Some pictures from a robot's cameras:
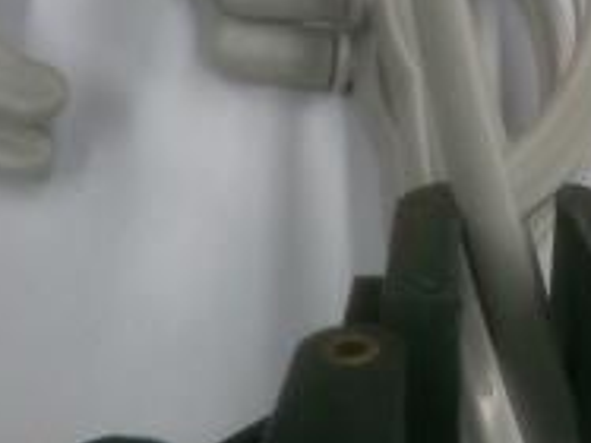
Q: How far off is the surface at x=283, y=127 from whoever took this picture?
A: About 152 millimetres
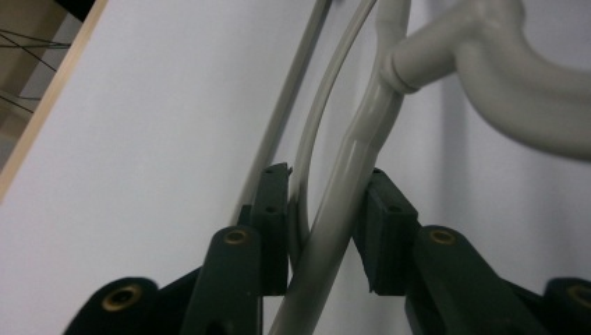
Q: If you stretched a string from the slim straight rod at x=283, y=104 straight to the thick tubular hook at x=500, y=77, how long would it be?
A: About 143 millimetres
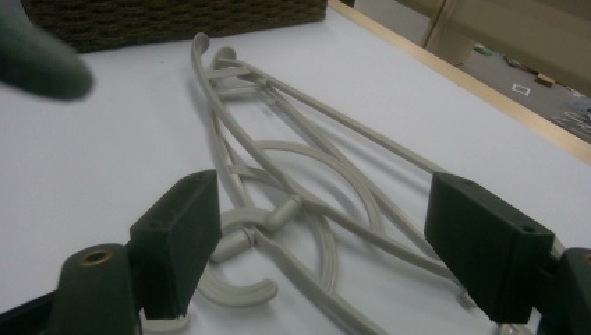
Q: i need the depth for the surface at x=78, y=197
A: About 210 millimetres
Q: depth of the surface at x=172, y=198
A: About 78 millimetres
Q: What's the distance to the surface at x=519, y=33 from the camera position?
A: About 1335 millimetres
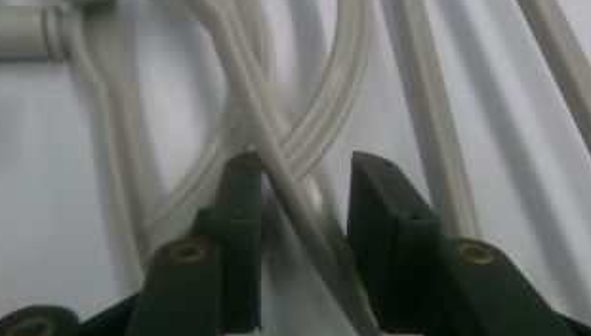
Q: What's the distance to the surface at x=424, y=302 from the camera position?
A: About 75 millimetres
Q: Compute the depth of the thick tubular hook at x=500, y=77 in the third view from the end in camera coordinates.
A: About 54 millimetres
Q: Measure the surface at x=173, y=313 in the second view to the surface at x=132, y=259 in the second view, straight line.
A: About 151 millimetres
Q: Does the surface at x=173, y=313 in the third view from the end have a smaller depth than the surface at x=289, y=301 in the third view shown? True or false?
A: True
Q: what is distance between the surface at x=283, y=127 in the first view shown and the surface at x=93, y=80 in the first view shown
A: About 39 millimetres
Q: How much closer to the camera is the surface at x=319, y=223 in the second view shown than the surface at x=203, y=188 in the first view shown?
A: 59 millimetres
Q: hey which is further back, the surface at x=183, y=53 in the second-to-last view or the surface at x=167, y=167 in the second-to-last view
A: The surface at x=183, y=53 in the second-to-last view
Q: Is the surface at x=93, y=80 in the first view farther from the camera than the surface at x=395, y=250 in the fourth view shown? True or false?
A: True
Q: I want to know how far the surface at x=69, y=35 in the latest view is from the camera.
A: About 104 millimetres
